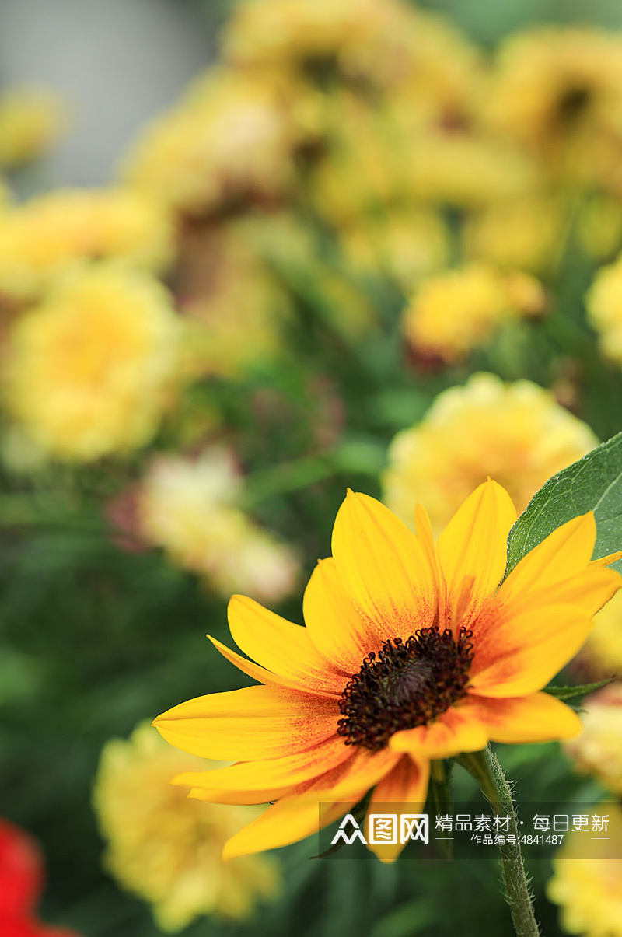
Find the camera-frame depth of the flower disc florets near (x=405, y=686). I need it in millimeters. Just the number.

264

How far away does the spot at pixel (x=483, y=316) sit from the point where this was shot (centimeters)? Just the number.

48.4

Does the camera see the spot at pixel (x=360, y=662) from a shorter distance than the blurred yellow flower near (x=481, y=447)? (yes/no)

yes

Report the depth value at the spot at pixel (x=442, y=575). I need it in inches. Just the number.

10.4

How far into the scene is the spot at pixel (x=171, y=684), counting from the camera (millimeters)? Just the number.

579

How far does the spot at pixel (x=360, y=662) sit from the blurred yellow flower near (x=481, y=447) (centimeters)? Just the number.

13.6

